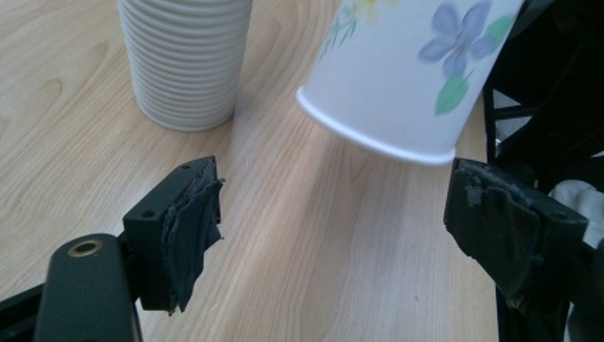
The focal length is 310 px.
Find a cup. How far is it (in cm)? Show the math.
Location: (391, 89)
Opposite edges: (332, 24), (480, 90)
Apparent size = √((480 − 332)² + (90 − 24)²) = 162 px
True size ≈ 5.8 cm
Distance from the camera = focal length × true size ÷ apparent size = 310 × 5.8 ÷ 162 = 11.1 cm
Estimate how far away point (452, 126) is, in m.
0.112
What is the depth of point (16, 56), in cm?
21.5
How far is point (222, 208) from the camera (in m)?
0.198
